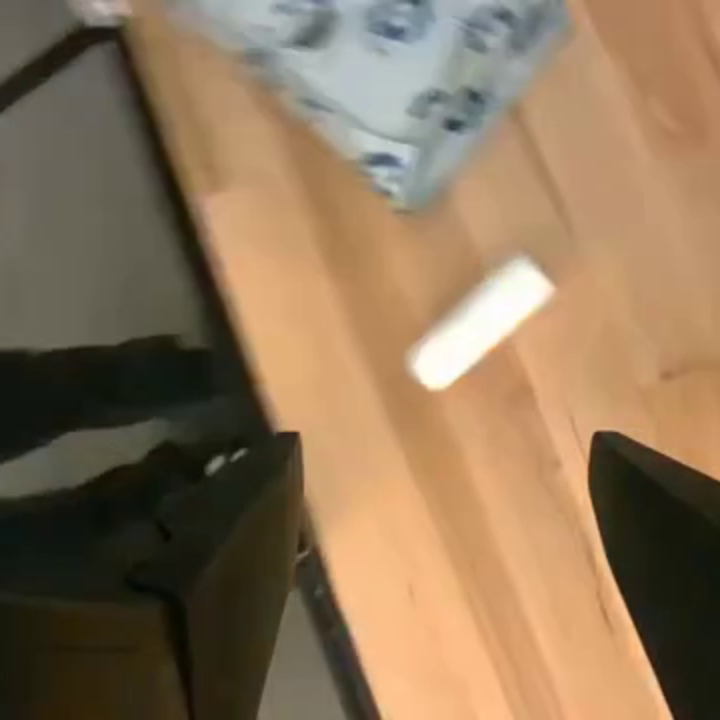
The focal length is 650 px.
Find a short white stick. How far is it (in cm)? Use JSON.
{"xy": [481, 321], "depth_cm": 30.7}
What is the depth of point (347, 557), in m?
0.359
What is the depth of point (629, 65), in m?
0.297
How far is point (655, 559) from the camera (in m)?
0.085
